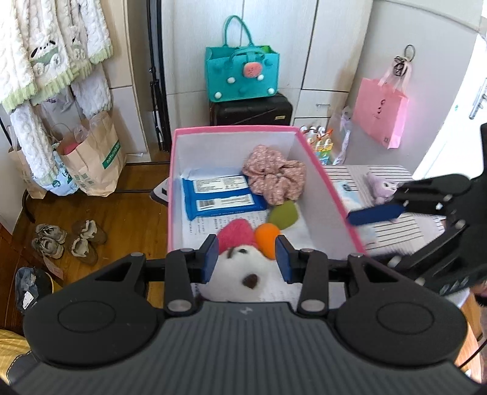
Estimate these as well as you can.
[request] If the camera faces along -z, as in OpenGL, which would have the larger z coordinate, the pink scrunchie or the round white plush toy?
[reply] The round white plush toy
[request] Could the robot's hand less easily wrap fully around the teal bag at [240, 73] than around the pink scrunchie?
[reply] Yes
